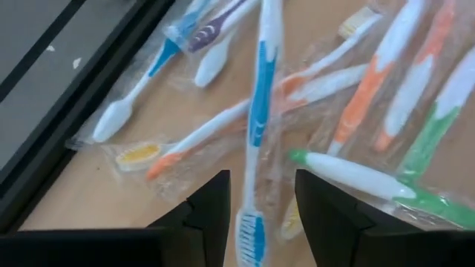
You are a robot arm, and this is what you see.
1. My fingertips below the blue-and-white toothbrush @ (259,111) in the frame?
yes
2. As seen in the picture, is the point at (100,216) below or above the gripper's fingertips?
below
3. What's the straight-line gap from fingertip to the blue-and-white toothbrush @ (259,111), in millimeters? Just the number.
39
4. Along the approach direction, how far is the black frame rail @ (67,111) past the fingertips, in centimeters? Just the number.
4.8
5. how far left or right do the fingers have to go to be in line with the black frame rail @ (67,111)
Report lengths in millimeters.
left by 118
